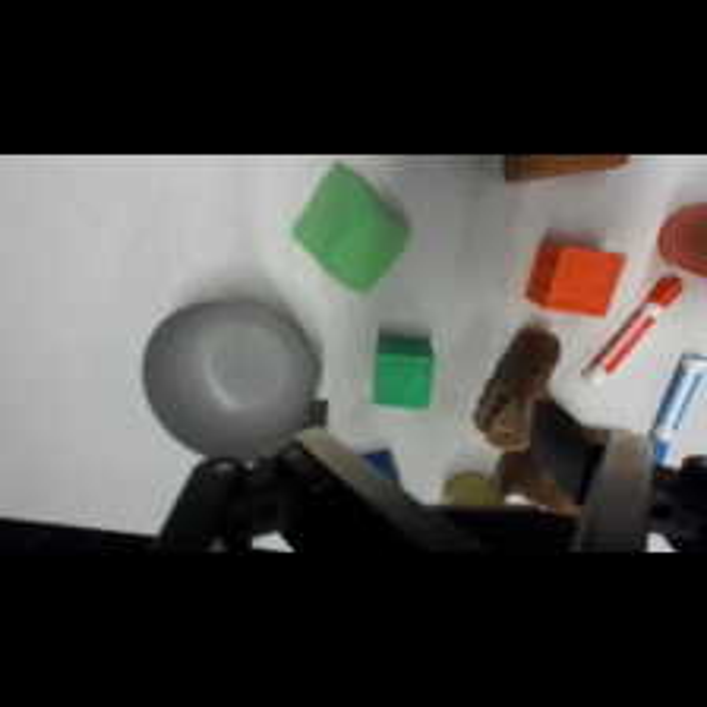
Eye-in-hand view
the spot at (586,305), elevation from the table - 49 mm.
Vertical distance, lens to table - 402 mm.
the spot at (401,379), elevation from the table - 51 mm.
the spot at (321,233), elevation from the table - 37 mm.
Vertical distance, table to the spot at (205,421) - 27 mm.
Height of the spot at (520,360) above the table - 32 mm.
